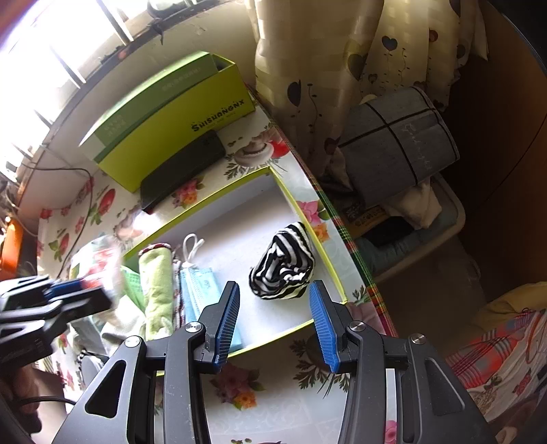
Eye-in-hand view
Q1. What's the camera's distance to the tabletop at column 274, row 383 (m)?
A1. 0.161

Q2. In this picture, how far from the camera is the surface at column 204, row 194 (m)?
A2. 0.267

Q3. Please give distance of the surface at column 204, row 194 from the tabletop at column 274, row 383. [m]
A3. 0.238

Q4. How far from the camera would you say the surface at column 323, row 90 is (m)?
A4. 0.286

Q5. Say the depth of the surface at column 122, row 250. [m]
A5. 0.276

